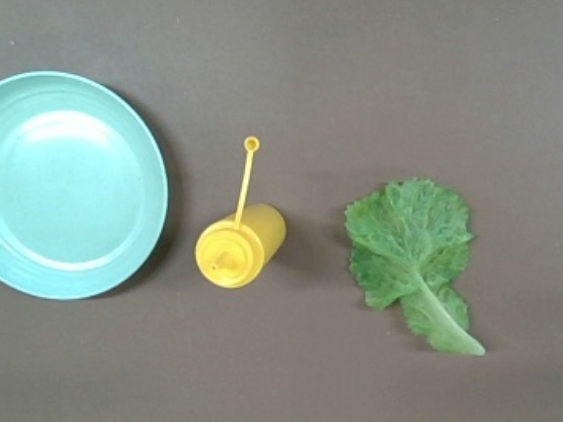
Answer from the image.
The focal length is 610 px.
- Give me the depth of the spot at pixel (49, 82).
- 0.559 metres, roughly.
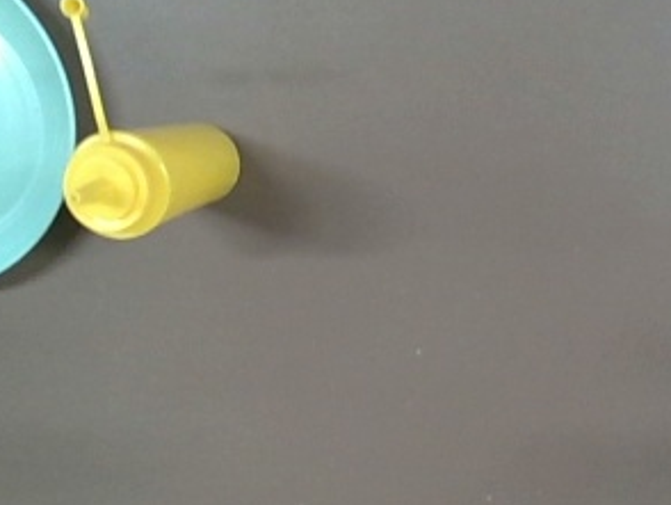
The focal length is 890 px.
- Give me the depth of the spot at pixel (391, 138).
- 0.520 metres, roughly.
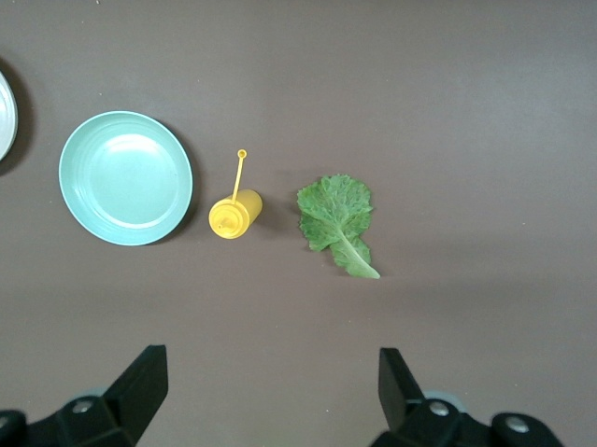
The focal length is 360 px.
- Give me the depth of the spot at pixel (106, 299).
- 0.593 metres, roughly.
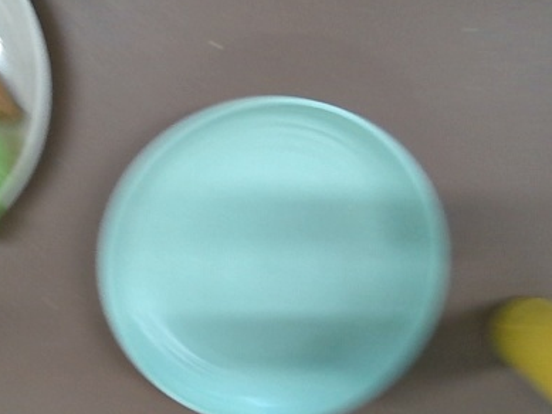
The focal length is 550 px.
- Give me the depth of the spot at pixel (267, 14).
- 0.322 metres, roughly.
